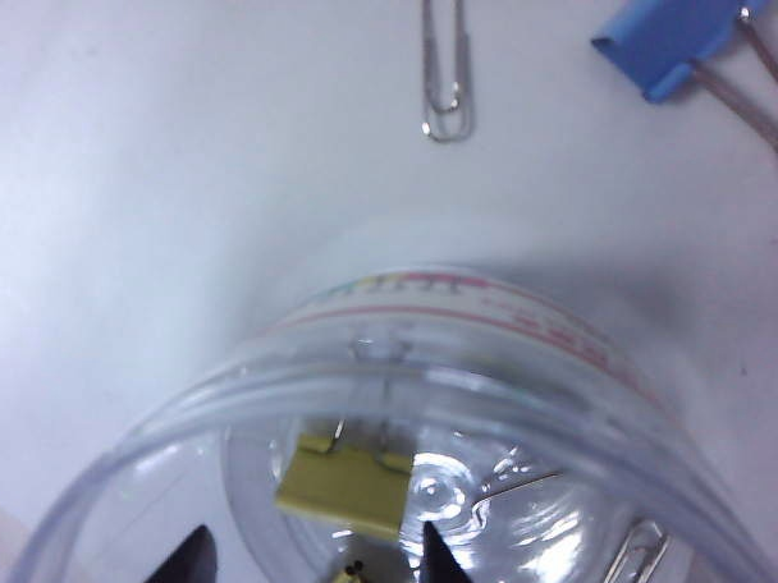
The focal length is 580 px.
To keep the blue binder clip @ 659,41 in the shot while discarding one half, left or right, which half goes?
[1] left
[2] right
[1]
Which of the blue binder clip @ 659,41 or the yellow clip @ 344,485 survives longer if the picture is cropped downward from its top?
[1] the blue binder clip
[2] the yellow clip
[2]
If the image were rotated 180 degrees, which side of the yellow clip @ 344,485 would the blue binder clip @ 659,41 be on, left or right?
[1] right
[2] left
[2]
